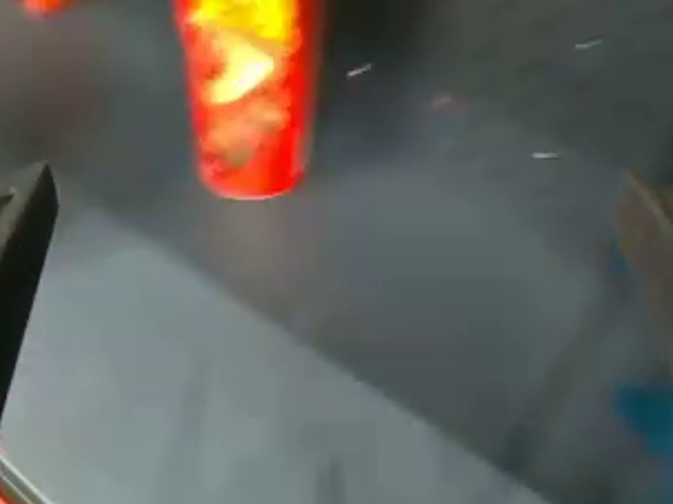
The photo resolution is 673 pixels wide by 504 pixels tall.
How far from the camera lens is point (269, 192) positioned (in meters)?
0.423

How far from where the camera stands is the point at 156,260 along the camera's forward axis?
0.393 m

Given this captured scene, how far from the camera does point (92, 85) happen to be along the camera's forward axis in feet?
1.573

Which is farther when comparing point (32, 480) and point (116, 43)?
point (116, 43)

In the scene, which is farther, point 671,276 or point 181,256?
point 181,256

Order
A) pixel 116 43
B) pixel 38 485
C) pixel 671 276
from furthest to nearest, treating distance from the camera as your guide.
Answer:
pixel 116 43
pixel 38 485
pixel 671 276

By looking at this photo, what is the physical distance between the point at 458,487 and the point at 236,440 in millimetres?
101

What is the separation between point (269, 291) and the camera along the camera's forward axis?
38.6cm

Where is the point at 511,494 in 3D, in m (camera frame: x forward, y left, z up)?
(0.329, -0.076, -0.106)

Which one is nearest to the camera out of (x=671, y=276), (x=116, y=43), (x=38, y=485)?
(x=671, y=276)

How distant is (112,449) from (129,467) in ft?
0.040

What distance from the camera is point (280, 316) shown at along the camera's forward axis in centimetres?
37.7

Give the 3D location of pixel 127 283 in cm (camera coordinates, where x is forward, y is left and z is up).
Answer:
(38.3, 11.2, -1.6)

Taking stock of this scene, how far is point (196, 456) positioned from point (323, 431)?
0.059 metres

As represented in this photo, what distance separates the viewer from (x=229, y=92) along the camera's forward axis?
0.376m

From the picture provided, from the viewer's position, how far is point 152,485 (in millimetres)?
320

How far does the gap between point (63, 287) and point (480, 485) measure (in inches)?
9.04

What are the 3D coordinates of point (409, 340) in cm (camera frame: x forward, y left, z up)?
(37.4, -3.6, -4.4)

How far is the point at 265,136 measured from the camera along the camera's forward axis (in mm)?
399

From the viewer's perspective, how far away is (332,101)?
0.463m

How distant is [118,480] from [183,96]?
0.844ft

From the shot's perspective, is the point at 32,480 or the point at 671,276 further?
the point at 32,480
